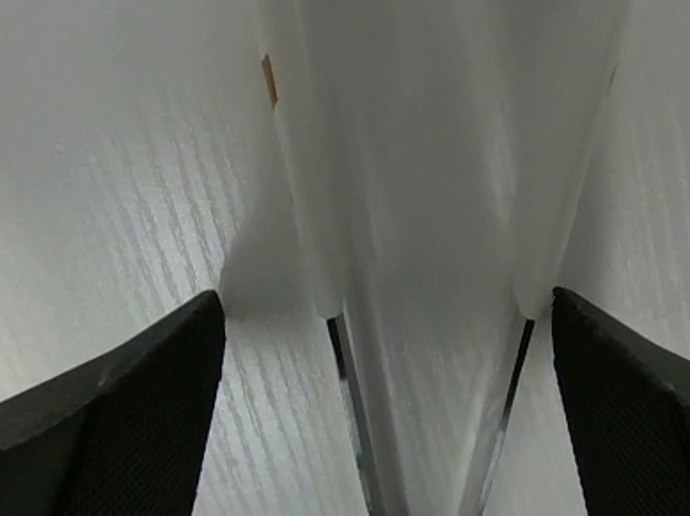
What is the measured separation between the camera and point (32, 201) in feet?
0.500

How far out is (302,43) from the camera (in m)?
0.136

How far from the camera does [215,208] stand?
149 mm

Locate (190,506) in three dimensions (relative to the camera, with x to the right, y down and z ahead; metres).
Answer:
(-0.028, 0.046, 0.134)

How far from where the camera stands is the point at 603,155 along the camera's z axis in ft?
0.455

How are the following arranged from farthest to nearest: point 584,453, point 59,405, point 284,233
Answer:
point 284,233 > point 584,453 > point 59,405

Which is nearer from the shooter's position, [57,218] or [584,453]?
[584,453]

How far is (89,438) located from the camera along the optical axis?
0.297ft

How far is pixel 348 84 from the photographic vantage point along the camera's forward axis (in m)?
0.138

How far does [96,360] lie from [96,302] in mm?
50

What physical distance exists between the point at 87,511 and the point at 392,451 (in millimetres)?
88

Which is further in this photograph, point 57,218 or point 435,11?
point 57,218

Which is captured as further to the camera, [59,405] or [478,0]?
[478,0]

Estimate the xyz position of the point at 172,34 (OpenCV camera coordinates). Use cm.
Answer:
(-3.4, -4.5, 13.8)

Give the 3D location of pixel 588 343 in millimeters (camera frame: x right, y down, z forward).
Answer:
(44, 15, 123)

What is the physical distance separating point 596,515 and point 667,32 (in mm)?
92

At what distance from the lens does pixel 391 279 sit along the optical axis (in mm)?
152

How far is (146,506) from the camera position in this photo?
4.34 inches

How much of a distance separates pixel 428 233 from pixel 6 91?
3.62 inches

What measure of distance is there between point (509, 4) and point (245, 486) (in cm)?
12.5

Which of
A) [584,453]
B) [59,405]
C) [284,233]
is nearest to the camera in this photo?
[59,405]

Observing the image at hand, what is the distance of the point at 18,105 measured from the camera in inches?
5.73
